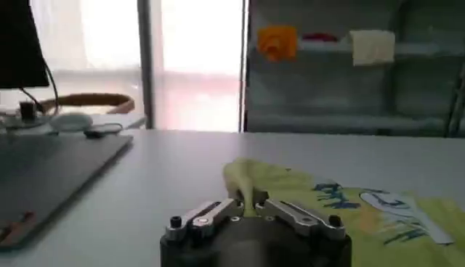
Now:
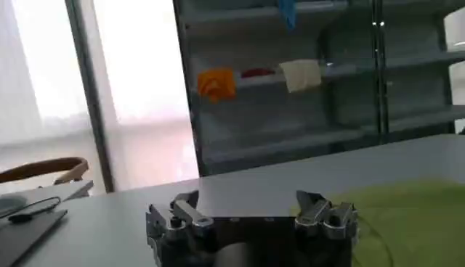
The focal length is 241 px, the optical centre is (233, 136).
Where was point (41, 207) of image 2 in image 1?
[109, 129]
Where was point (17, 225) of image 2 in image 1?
[91, 140]
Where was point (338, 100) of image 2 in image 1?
[403, 84]
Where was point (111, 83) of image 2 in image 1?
[166, 27]
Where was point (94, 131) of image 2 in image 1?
[143, 73]
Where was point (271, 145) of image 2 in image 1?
[320, 118]
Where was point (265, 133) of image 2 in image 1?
[312, 105]
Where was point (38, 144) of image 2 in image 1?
[92, 76]
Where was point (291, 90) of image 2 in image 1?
[356, 63]
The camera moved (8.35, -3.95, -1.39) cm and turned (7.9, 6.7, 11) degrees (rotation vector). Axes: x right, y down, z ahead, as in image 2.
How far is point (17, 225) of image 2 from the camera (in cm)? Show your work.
Match in image 1: (91, 140)
Lens distortion: small
Without the rotation = (91, 140) rotated by (-7.9, -6.7, -11) degrees = (54, 208)
Parallax in x = 54 - 17 = 37 px
Pixels from centre = 54 - 233 = -179 px
Depth = (focal length * move right - pixels from centre * move ahead) / parallax = (241 * 8.35 - (-179) * (-1.39)) / 37 = (2012.35 - 248.81) / 37 = 1763.54 / 37 = 47.7 cm
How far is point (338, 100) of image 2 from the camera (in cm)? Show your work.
Match in image 1: (403, 84)
Lens distortion: small
Without the rotation = (403, 84) rotated by (-7.9, -6.7, -11) degrees = (352, 94)
Parallax in x = 352 - 338 = 14 px
Pixels from centre = 352 - 233 = 119 px
Depth = (focal length * move right - pixels from centre * move ahead) / parallax = (241 * 8.35 - 119 * (-1.39)) / 14 = (2012.35 - (-165.41)) / 14 = 2177.76 / 14 = 155.6 cm
